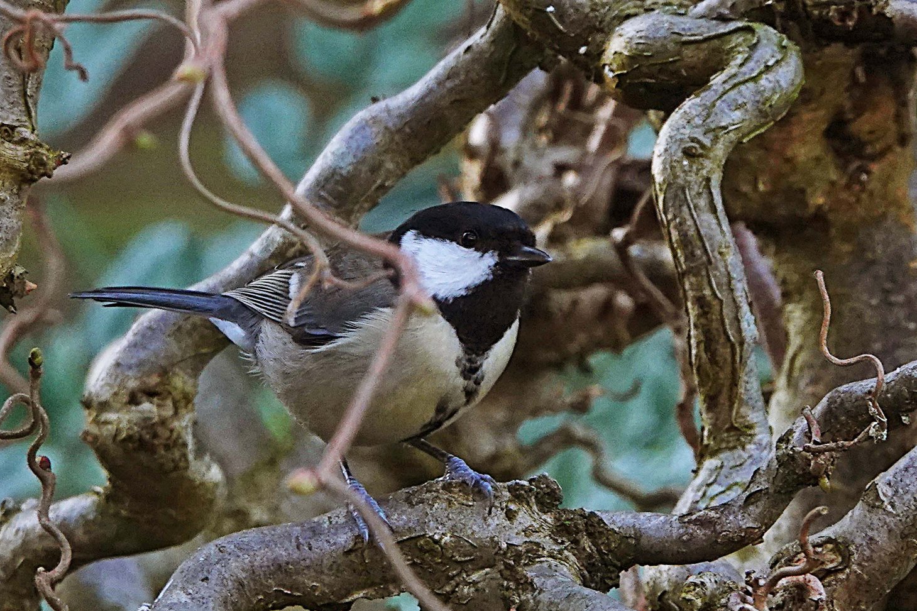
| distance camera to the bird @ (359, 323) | 17.9 inches. |
